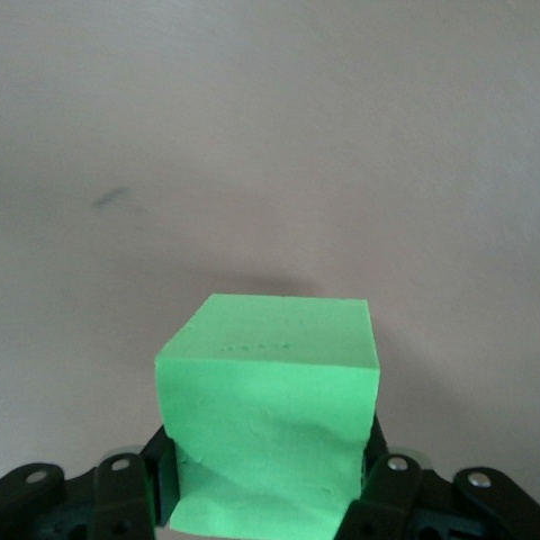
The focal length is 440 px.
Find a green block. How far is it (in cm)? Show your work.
Pixel: (267, 379)
Opposite edges: (162, 417), (372, 417)
Size in the image = 372 - 162 = 210 px
True size ≈ 6.1 cm
Distance from the camera = focal length * true size / size in the image = 440 * 6.1 / 210 = 12.8 cm
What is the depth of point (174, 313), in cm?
22.1
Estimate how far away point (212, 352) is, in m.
0.124
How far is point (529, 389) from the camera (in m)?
0.214
